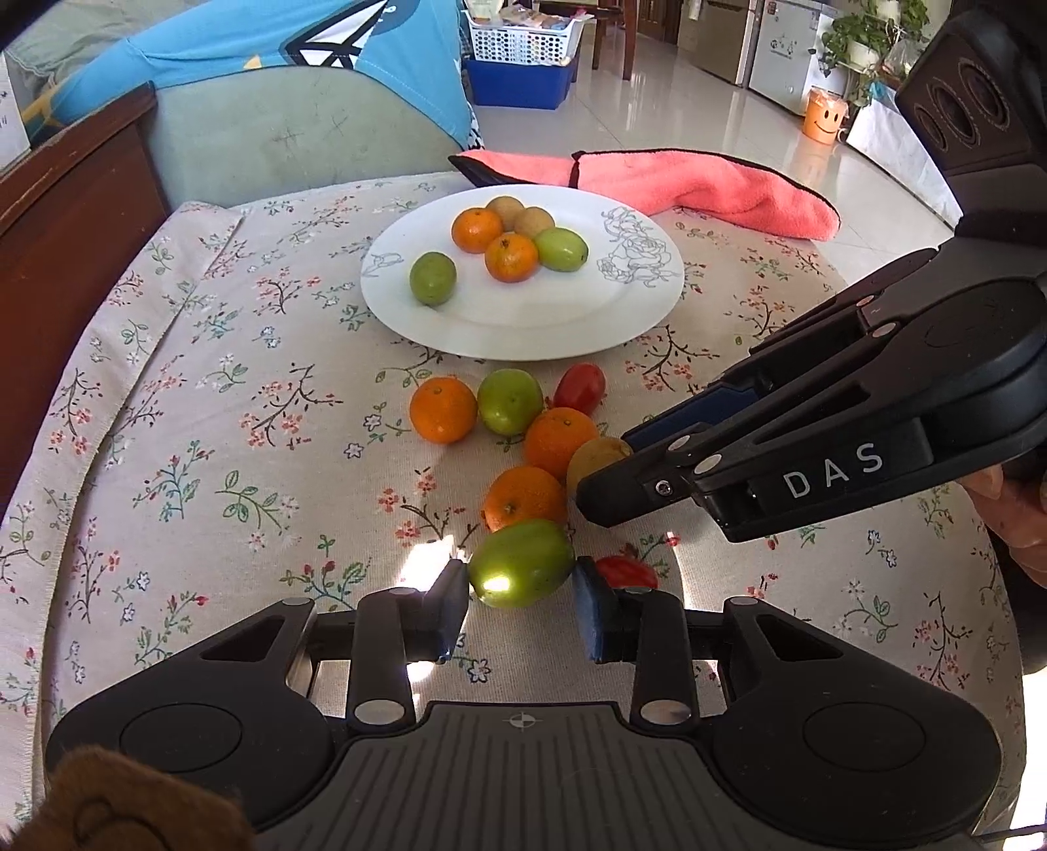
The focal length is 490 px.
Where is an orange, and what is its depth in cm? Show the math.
Location: (442, 406)
Edge pixels: (409, 410), (477, 410)
Apparent span = 477 - 409 = 68 px
Real span ≈ 3.0 cm
Depth = focal length * real span / apparent span = 490 * 3.0 / 68 = 21.6 cm
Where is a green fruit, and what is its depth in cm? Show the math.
Location: (521, 562)
Edge pixels: (504, 528), (538, 600)
Apparent span = sqrt((538 - 504)^2 + (600 - 528)^2) = 80 px
Real span ≈ 2.5 cm
Depth = focal length * real span / apparent span = 490 * 2.5 / 80 = 15.3 cm
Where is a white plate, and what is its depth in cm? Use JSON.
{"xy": [630, 282], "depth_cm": 28.4}
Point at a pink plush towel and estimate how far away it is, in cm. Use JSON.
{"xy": [743, 193], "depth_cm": 34.8}
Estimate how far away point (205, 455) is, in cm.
21.7
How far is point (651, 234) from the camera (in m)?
0.309
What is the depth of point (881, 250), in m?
1.103
